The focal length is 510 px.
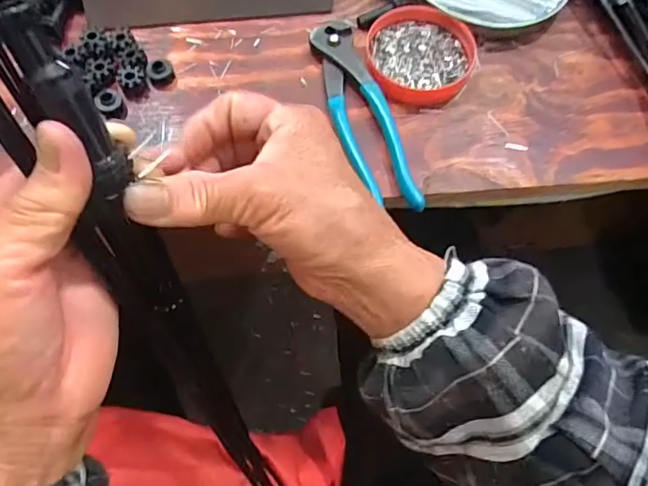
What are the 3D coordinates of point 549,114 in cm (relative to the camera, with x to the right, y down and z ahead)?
(16.6, -9.4, 37.7)

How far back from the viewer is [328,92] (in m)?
0.37

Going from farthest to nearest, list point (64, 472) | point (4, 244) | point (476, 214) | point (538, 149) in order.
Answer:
point (476, 214) → point (538, 149) → point (64, 472) → point (4, 244)

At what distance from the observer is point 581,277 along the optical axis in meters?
1.14

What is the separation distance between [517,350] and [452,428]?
5.3 centimetres

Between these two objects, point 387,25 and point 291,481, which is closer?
point 387,25

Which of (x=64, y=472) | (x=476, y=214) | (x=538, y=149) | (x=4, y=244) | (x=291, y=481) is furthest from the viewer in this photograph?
(x=476, y=214)

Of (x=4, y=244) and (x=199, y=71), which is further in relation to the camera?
(x=199, y=71)

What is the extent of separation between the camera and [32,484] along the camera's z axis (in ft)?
0.65

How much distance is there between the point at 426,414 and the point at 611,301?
1049 millimetres

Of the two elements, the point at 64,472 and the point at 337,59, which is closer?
the point at 64,472

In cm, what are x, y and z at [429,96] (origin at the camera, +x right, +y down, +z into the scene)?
(7.7, -10.8, 37.8)

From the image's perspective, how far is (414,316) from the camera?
0.755 feet

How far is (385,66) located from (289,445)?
395 mm

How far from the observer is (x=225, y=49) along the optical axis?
15.59 inches

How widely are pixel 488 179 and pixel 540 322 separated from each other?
166 millimetres

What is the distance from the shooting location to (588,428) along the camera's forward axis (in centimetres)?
21.5

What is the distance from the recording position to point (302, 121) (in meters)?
0.24

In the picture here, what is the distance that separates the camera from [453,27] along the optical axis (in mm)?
395

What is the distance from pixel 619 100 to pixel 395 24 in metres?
0.18

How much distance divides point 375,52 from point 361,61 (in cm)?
1.7

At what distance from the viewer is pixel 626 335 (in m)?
1.09

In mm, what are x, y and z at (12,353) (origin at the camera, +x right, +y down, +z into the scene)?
(-108, 39, 179)
